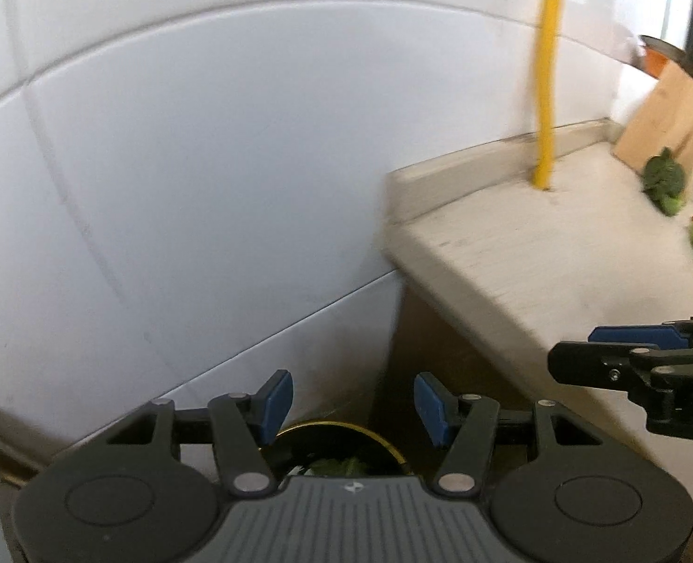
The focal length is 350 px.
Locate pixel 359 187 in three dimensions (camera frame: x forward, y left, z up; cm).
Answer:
(24.6, -0.9, 6.8)

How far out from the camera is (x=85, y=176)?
0.126 m

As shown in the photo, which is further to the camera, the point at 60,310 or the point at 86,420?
the point at 86,420

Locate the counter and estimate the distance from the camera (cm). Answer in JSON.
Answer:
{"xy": [514, 254], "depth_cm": 25.5}

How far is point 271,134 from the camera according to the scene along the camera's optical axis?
178 millimetres

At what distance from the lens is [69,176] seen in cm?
12.0

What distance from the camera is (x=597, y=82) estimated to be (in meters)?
0.371

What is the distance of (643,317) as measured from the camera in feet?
0.693

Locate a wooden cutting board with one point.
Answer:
(669, 113)

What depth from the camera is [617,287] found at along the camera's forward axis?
0.233m

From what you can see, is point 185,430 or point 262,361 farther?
point 262,361

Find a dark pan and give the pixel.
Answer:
(669,50)

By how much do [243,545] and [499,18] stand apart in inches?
13.18

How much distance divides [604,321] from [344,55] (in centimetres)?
25.4

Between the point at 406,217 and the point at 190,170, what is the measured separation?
17.1 cm

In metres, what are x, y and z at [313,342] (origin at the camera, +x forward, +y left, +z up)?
(0.337, 0.033, -0.060)

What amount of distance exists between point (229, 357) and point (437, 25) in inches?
11.77

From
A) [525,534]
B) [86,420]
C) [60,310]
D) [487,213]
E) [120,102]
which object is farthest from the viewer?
[487,213]

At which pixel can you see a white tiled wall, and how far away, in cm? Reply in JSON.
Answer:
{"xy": [187, 184], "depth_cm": 16.6}

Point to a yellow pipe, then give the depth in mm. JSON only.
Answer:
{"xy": [547, 81], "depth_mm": 260}

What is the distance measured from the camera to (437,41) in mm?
194

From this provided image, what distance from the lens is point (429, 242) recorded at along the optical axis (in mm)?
261
